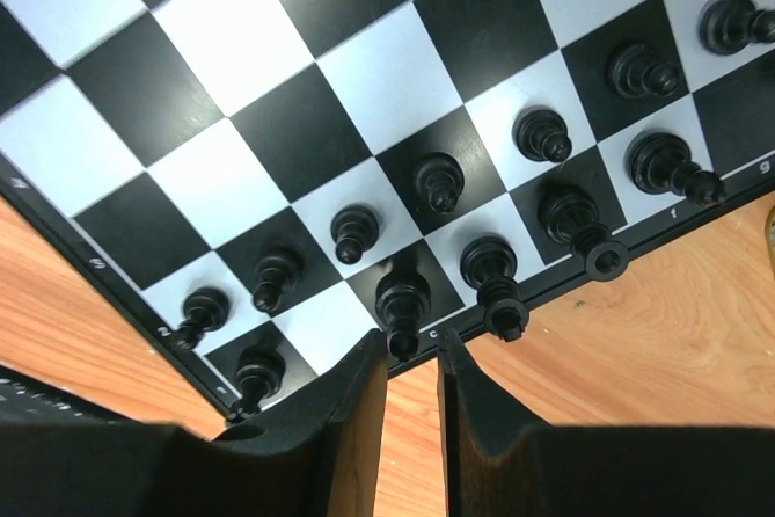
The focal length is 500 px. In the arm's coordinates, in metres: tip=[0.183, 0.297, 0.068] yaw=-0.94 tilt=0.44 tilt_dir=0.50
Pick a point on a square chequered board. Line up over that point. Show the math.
Square chequered board: pixel (178, 126)
Spot straight below the gripper: (411, 331)
Error right in the image ≈ -0.068 m
Error up in the image ≈ 0.058 m
Image right, in the arm's axes = (cos(yaw), sin(yaw)) = (cos(-0.94), sin(-0.94)) = (0.590, -0.808)
Image up, in the arm's axes = (-sin(yaw), cos(yaw)) = (0.808, 0.590)
Move = error right · image right + error up · image up = -0.068 · (0.590, -0.808) + 0.058 · (0.808, 0.590) = (0.007, 0.089) m
Goal = tip + move = (0.183, 0.297) + (0.007, 0.089) = (0.190, 0.386) m
Length of the move = √(0.007² + 0.089²) = 0.089 m
Lined up to begin with (within 0.02 m)? 0.089 ≥ 0.02, so no
